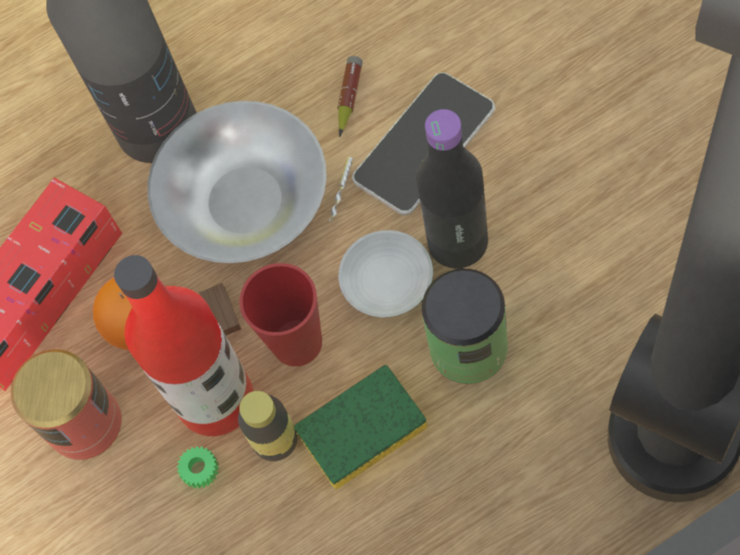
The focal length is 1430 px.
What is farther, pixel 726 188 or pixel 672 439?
pixel 672 439

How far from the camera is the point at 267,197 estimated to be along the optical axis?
1.45 metres

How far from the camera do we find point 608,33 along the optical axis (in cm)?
148.6

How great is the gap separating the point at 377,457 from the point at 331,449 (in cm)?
4.3

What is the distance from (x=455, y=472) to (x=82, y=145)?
20.85 inches

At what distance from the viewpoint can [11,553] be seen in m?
1.33

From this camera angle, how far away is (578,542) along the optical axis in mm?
1280

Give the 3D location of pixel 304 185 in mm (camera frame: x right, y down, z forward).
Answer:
(-65, -92, 1436)

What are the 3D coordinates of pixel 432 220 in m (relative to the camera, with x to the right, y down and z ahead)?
(0.057, -0.052, 1.316)

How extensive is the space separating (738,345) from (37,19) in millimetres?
893

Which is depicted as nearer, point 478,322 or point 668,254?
point 478,322

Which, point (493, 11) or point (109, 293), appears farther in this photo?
point (493, 11)

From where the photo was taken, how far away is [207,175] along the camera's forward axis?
4.806 feet

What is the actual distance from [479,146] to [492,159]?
0.02 meters

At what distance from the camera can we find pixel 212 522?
1.32 metres

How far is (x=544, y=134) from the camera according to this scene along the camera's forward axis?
1.45 meters

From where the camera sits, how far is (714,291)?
3.182ft
